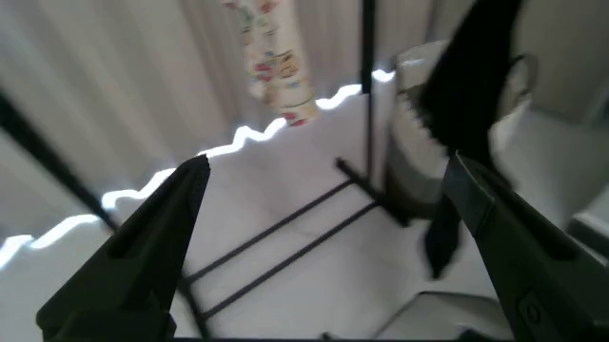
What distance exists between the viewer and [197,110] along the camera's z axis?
110.6 centimetres

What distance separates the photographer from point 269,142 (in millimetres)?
1353

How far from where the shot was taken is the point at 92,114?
3.086 ft

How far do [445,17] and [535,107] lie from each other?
23.72 inches

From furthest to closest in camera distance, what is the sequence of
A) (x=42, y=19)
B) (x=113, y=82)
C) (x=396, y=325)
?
(x=113, y=82)
(x=42, y=19)
(x=396, y=325)

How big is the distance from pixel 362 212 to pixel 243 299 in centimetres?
49.6

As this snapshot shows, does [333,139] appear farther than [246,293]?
Yes

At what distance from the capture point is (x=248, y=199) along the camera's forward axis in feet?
3.91

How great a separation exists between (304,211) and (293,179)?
168 millimetres

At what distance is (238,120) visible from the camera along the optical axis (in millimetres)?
1210

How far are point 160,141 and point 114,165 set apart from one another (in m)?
0.17

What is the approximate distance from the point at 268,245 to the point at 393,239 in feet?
1.38

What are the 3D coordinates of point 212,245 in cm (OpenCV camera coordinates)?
(-30.7, 24.8, 107.2)

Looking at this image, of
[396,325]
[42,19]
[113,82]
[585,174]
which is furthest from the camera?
[585,174]

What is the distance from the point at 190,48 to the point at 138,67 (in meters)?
0.17

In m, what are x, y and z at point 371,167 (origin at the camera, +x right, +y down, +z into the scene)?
(0.240, -0.023, 1.046)

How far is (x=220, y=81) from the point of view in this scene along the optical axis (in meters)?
1.09

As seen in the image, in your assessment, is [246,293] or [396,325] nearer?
[396,325]

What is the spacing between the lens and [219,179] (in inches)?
49.84

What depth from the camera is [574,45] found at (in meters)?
1.17

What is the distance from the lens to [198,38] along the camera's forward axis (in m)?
0.97

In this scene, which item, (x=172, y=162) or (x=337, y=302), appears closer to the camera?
(x=337, y=302)

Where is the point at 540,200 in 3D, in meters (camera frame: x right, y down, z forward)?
(0.836, 0.091, 1.057)
